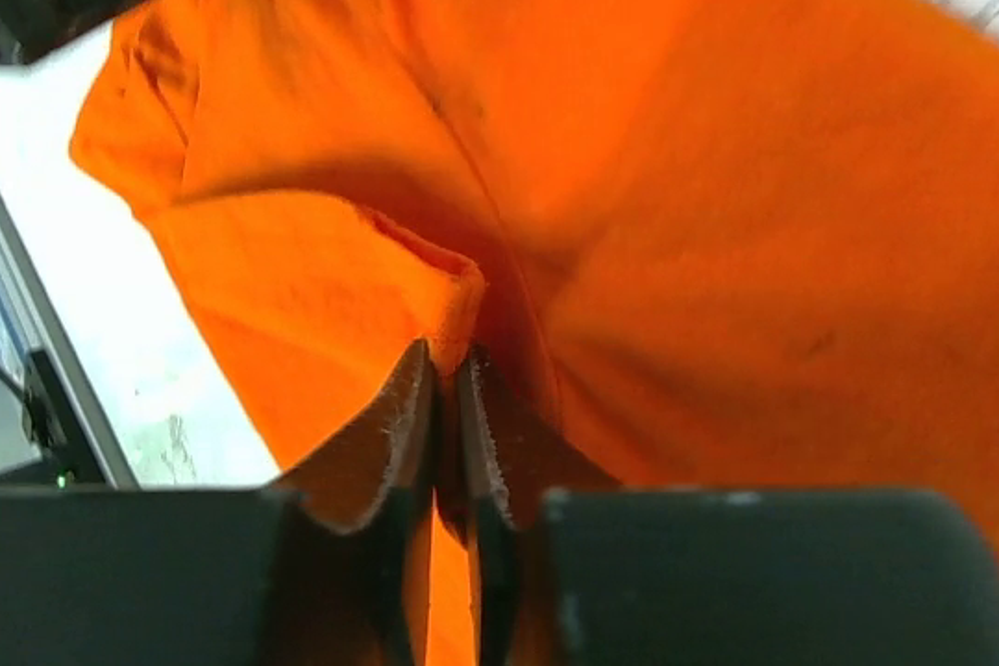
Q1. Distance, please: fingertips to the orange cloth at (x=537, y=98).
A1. 5.5 cm.

